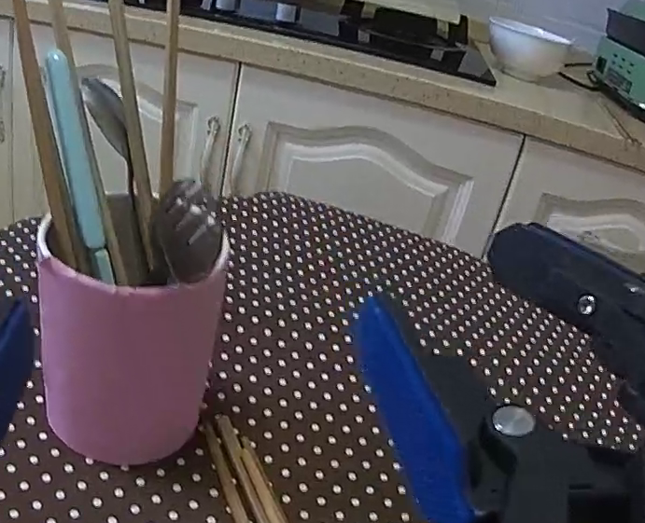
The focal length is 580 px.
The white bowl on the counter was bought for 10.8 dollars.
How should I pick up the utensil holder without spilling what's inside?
Grip it firmly around its sides and keep it upright as you lift it slowly.
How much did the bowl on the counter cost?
10.8 dollars
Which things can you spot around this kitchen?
Pink cup of utensils, chopsticks, white bowl, stove, cabinets, gripper
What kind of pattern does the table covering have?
It has small white polka dots on a dark brown background.
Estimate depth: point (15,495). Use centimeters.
22.0 cm
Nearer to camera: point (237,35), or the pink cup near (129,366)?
The pink cup near (129,366)
